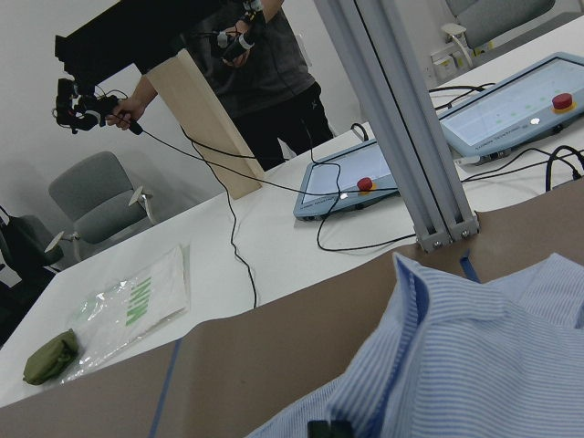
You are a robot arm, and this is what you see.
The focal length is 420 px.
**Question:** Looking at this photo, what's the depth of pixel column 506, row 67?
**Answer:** Roughly 932mm from the viewpoint.

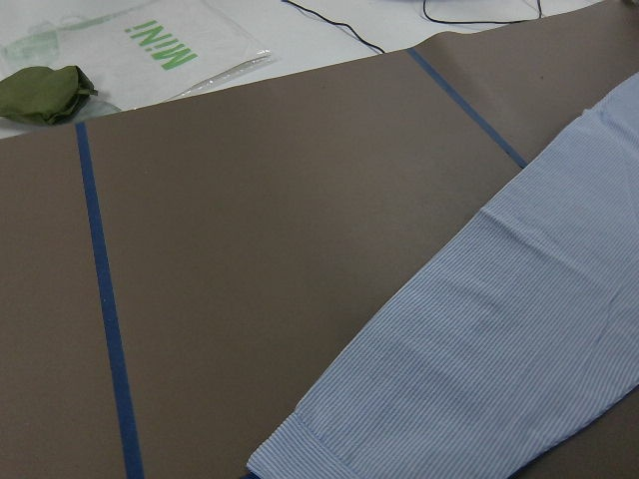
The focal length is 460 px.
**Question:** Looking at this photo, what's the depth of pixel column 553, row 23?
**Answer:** Roughly 636mm from the viewpoint.

